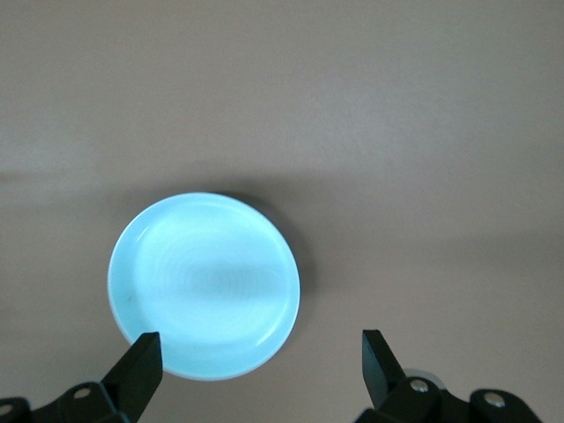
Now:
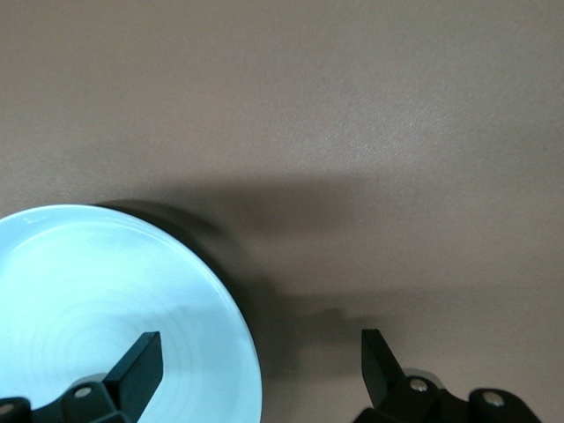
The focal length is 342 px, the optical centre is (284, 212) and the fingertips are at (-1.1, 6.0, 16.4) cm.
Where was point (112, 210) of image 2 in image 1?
[219, 196]
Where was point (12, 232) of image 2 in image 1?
[157, 208]
